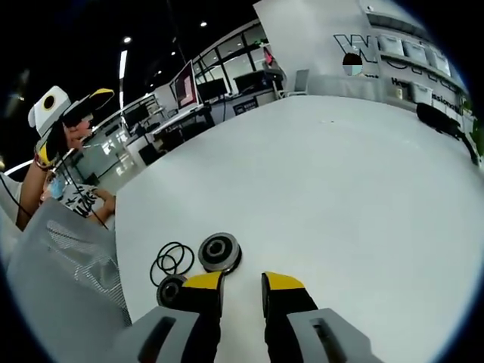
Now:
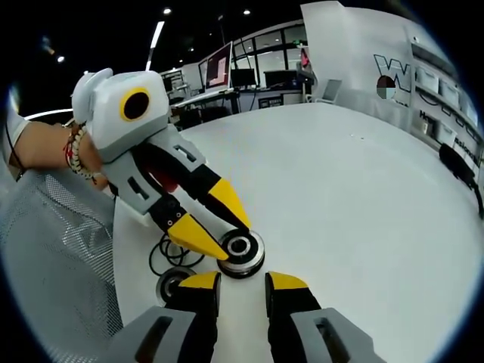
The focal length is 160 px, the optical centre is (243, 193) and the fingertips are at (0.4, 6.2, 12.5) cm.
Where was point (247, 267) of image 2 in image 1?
[225, 264]
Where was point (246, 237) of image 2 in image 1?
[221, 239]
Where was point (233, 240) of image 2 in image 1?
[210, 244]
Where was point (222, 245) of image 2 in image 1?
[203, 250]
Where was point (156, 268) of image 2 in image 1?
[155, 280]
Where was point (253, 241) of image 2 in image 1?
[228, 242]
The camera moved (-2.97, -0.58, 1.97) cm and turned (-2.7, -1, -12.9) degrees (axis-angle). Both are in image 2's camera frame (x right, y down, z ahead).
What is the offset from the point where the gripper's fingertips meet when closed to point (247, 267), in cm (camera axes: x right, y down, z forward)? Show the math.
In image 1: (225, 264)
Lens distortion: too large to triangulate
Depth ≈ 11.5 cm
Right of the camera ≈ 0.3 cm
Down from the camera ≈ 5.8 cm
Offset = (right, down, depth) - fingertips = (0.3, 5.8, 11.5) - (0.4, 6.2, 12.5) = (-0.1, -0.4, -1.0) cm
Would the fingertips close on that exact spot? yes
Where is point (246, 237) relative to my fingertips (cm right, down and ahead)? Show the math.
In image 1: (221, 239)
Lens distortion: small
Corrected for the turn = (221, 239) rotated by (2.7, 1, 12.9) degrees = (215, 225)
Shift in x = 215 - 246 = -31 px
Pixels from centre = 215 - 243 = -28 px
Depth = (focal length × move right - pixels from centre × move ahead) / shift = (160 × (-2.97) - (-28) × 1.97) / (-31) = (-475.2 - (-55.16)) / (-31) = -420.04 / (-31) = 13.5 cm
Right of the camera = (x - centre x) × depth / focal length = (246 - 243) × 13.5 / 160 = 0.3 cm
Down from the camera = (y - centre y) × depth / focal length = (237 - 193) × 13.5 / 160 = 3.7 cm
Offset = (right, down, depth) - fingertips = (0.3, 3.7, 13.5) - (0.4, 6.2, 12.5) = (-0.1, -2.5, 1.0) cm
Would the fingertips close on that exact spot? no
